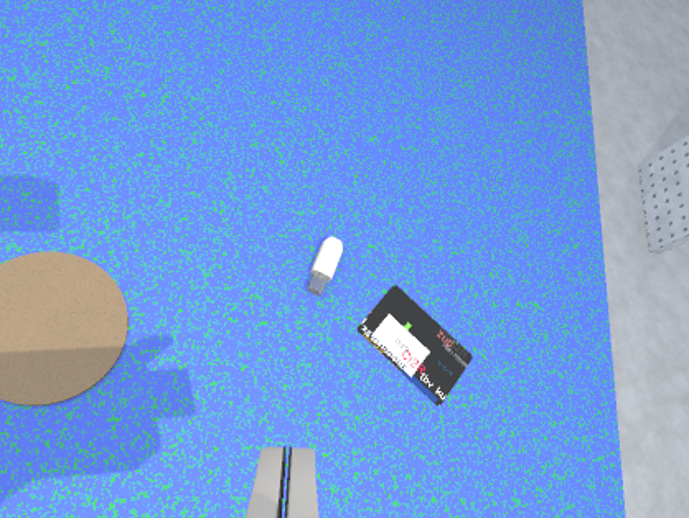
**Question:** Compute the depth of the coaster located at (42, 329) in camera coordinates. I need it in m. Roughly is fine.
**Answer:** 0.31 m.

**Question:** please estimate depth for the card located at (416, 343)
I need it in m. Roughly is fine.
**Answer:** 0.40 m.

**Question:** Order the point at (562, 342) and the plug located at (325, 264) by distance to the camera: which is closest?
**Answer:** The plug located at (325, 264).

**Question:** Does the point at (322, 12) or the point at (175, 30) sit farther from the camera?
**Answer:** The point at (322, 12).

